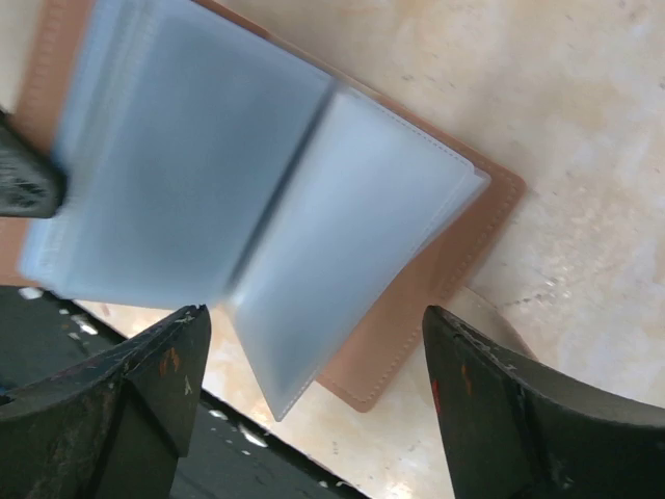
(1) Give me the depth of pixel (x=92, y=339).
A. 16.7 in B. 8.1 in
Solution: B.
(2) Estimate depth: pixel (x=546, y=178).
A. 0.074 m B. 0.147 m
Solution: B.
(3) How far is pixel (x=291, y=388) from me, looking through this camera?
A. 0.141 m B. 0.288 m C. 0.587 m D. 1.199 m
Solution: A.
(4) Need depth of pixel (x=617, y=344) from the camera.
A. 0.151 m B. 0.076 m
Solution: A.
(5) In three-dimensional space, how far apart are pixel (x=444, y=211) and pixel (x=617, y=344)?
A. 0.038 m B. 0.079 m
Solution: B.
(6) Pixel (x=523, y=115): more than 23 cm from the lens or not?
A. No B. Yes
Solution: A.
